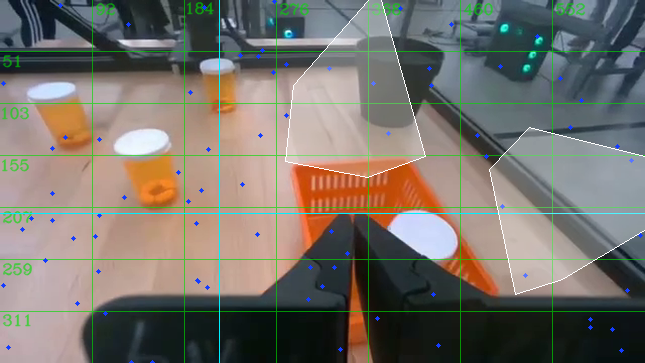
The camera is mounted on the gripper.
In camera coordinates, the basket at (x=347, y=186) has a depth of 31.2 centimeters.
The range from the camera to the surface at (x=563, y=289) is 27.1 centimeters.
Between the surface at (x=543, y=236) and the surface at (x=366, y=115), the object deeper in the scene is the surface at (x=366, y=115).
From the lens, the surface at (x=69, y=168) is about 35.6 centimeters away.
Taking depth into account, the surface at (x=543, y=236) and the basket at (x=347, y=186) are 19.9 centimeters apart.
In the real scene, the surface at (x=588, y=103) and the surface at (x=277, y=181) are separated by 341.1 centimeters, point to point.
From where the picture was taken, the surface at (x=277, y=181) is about 36.0 centimeters away.
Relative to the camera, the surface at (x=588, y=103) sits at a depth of 276.4 centimeters.
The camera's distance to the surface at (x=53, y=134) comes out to 37.8 centimeters.
